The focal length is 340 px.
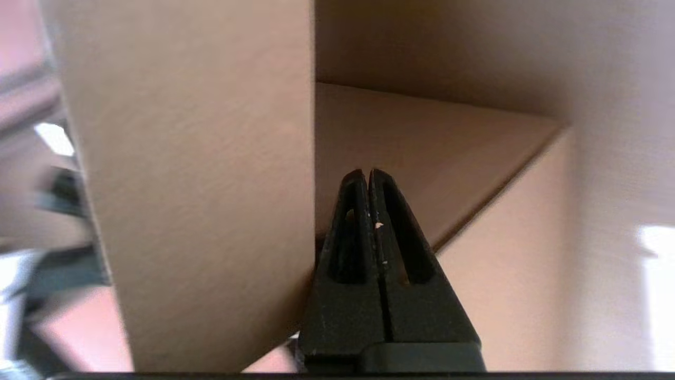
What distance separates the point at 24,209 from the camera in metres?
1.146

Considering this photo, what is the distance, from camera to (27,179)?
113.0cm

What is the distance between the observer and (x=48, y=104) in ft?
3.599

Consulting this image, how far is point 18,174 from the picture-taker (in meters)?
1.117
